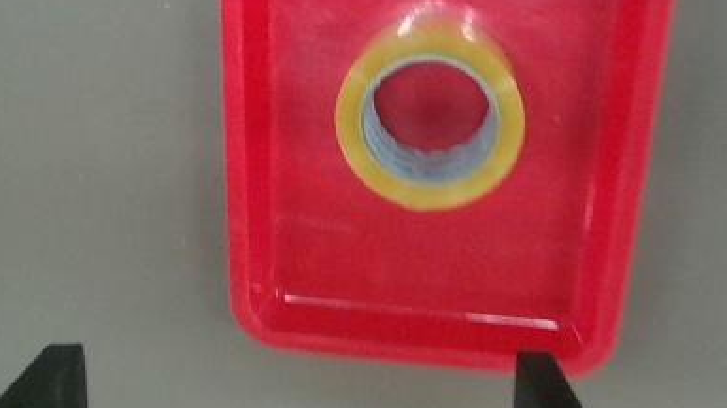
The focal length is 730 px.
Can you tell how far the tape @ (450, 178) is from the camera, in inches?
17.6 inches.
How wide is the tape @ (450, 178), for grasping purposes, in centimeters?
About 11.2 centimeters across.
